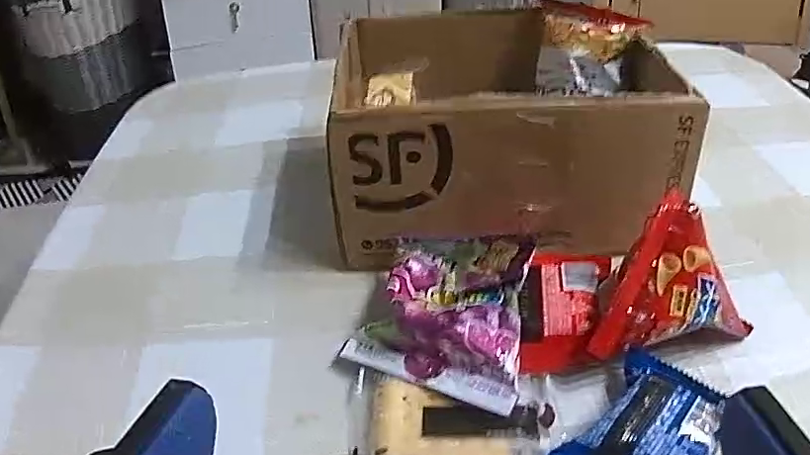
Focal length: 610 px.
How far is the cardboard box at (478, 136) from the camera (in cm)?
33.0
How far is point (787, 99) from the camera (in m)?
0.57
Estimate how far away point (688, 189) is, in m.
0.34
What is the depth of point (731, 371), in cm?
28.9
